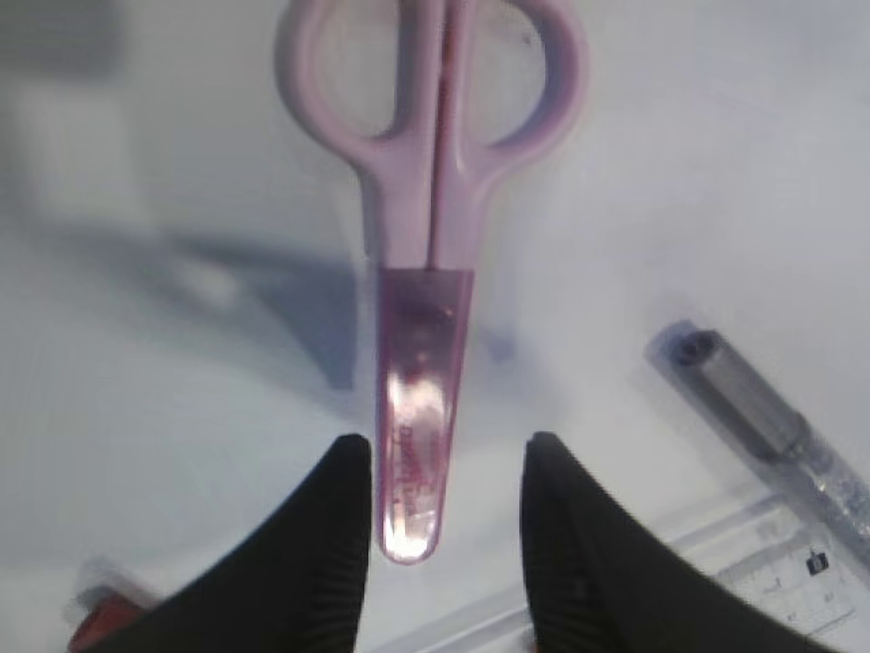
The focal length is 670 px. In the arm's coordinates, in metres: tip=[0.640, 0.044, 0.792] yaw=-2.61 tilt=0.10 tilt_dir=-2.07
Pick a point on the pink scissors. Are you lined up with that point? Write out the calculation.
Pink scissors: pixel (432, 176)
Where the gripper would land: (438, 423)
Error right in the image ≈ -0.001 m
Error up in the image ≈ 0.051 m
Image right, in the arm's axes = (cos(yaw), sin(yaw)) = (cos(-2.61), sin(-2.61)) = (-0.862, -0.507)
Image up, in the arm's axes = (-sin(yaw), cos(yaw)) = (0.507, -0.862)
Move = error right · image right + error up · image up = -0.001 · (-0.862, -0.507) + 0.051 · (0.507, -0.862) = (0.027, -0.043) m
Goal = tip + move = (0.640, 0.044) + (0.027, -0.043) = (0.667, 0.001) m
Length of the move = √(0.027² + (-0.043)²) = 0.051 m
Lined up (within 0.02 m)? 0.051 ≥ 0.02, so no
